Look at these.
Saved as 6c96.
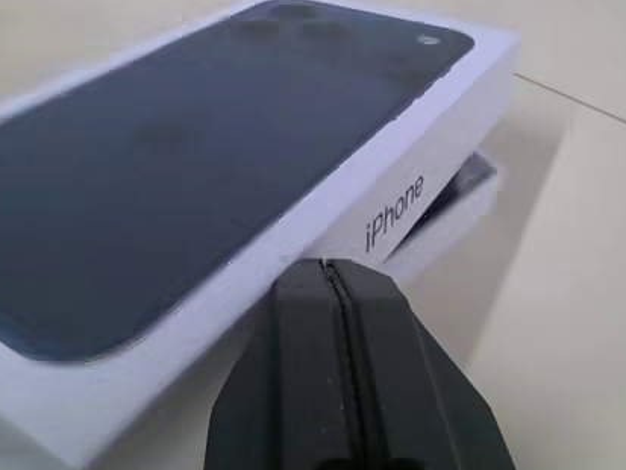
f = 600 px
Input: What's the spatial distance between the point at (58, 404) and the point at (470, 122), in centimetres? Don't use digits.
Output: Twelve centimetres
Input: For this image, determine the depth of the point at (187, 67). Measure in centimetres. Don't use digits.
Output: Sixteen centimetres
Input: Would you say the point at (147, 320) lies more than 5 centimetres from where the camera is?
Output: Yes
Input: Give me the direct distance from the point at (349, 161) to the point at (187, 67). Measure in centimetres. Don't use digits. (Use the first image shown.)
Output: Six centimetres
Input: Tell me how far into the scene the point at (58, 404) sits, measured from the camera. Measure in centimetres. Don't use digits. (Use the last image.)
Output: Eight centimetres
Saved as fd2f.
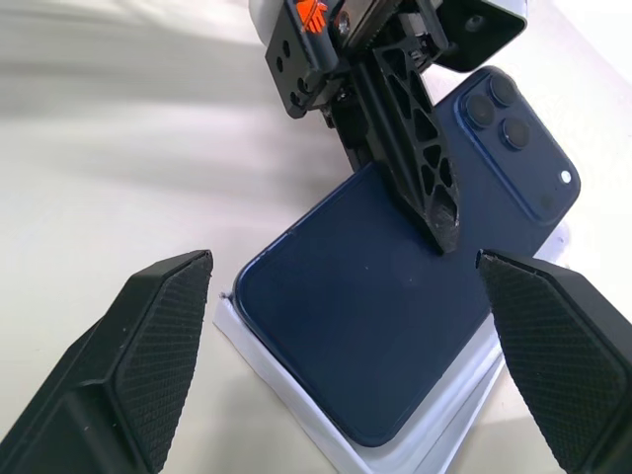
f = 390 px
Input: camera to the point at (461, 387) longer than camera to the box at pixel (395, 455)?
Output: Yes
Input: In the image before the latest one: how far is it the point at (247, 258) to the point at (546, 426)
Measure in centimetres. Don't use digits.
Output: Eight centimetres
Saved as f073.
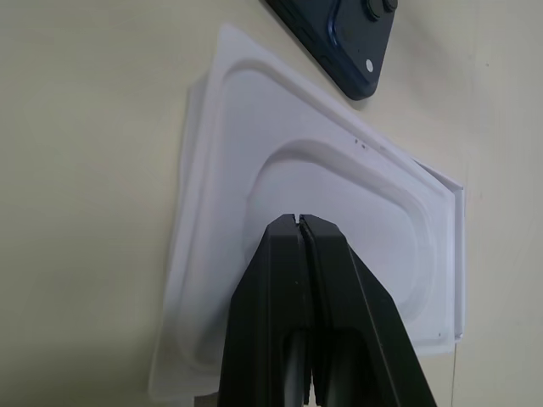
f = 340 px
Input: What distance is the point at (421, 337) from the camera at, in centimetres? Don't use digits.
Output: Fifteen centimetres
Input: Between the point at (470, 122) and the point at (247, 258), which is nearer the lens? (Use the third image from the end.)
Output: The point at (247, 258)
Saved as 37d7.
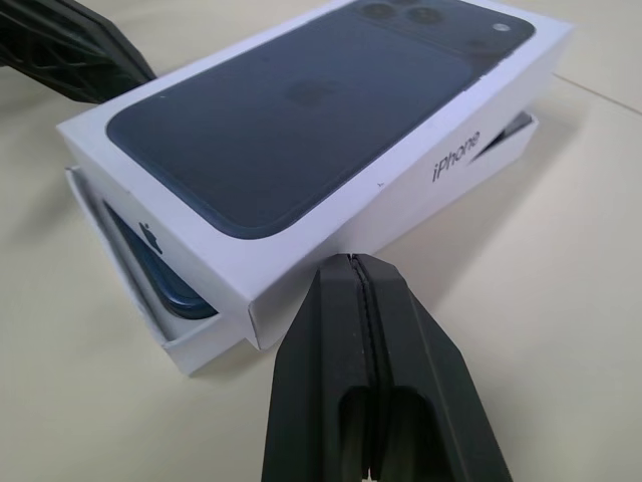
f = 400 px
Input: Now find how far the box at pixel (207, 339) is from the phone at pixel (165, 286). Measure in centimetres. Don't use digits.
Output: Two centimetres
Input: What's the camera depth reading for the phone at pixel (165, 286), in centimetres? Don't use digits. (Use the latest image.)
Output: Eleven centimetres
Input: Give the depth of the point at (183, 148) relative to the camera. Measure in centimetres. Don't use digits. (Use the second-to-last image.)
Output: Nine centimetres
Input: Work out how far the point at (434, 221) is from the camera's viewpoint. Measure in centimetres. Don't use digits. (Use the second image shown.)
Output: Thirteen centimetres
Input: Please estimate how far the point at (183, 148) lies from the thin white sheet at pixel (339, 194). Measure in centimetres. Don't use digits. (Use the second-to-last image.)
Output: Six centimetres
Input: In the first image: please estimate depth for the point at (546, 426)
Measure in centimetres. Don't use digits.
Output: Fourteen centimetres
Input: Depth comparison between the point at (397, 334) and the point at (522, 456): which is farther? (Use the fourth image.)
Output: The point at (522, 456)
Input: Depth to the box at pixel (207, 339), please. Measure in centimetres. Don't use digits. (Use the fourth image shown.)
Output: Eleven centimetres
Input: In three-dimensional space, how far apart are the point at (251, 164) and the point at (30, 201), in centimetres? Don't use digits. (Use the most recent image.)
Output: Twelve centimetres
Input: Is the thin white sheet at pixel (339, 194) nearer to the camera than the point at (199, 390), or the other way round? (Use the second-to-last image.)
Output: The point at (199, 390)
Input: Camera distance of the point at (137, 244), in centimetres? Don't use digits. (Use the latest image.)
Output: Twelve centimetres
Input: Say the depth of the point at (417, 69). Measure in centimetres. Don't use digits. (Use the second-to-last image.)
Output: Twenty-two centimetres
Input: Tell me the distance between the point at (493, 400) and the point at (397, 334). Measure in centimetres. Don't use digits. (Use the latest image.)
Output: Seven centimetres
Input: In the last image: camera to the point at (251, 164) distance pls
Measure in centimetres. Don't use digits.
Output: Ten centimetres
